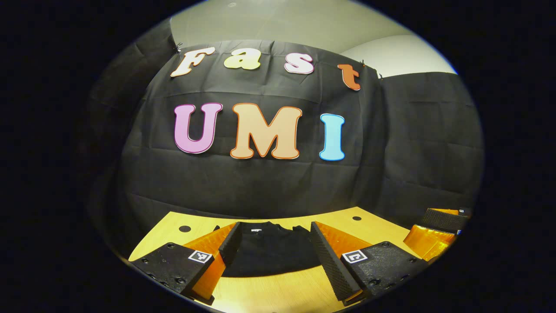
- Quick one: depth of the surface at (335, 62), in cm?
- ~69.5cm
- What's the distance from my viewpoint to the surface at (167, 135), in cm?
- ~57.1cm
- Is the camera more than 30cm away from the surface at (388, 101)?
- Yes
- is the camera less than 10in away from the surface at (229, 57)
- No
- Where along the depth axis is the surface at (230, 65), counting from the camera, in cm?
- ~61.5cm
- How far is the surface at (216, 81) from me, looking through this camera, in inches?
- ~23.9in
